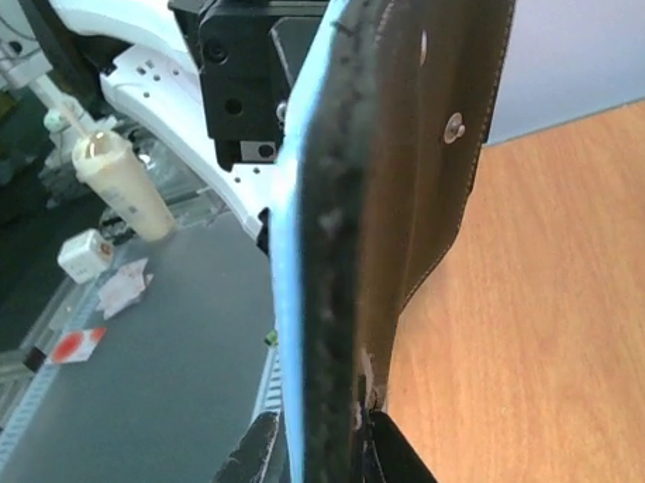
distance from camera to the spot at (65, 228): 348.0 centimetres
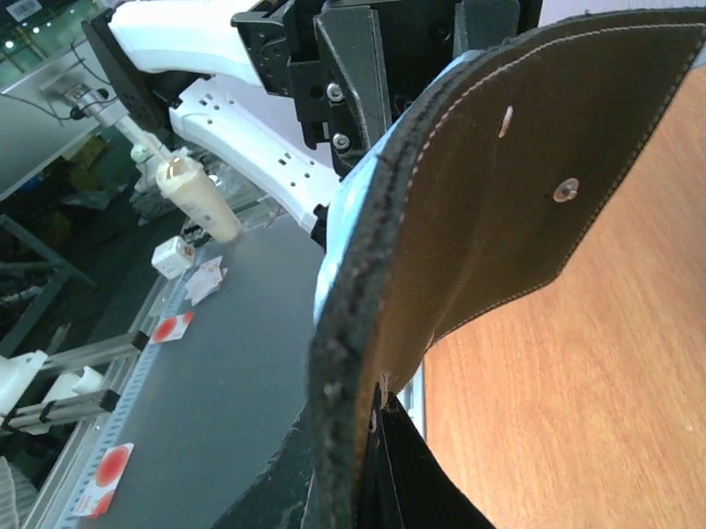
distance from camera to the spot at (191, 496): 48.6 centimetres
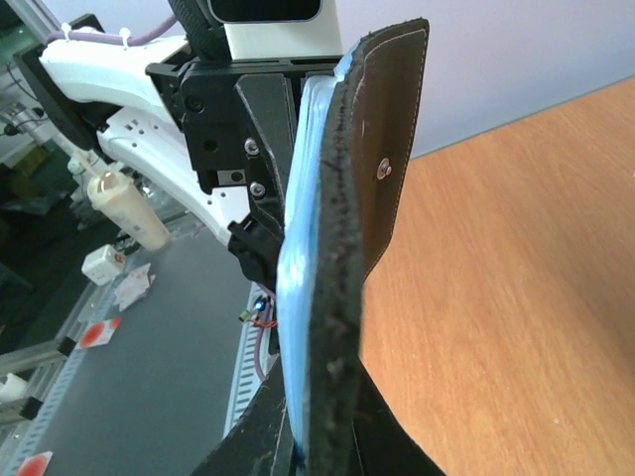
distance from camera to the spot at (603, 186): 46.0 centimetres
